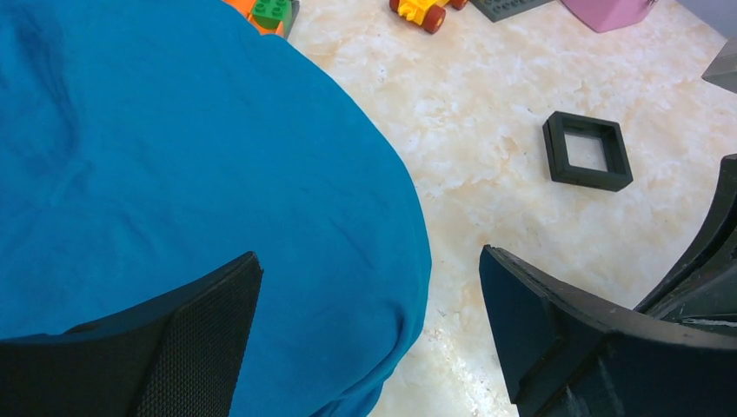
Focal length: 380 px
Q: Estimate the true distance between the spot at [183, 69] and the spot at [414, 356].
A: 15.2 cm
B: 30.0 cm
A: B
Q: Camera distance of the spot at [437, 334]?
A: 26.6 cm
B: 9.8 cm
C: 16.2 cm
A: A
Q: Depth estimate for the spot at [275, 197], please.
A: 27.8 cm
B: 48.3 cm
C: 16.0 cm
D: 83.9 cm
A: A
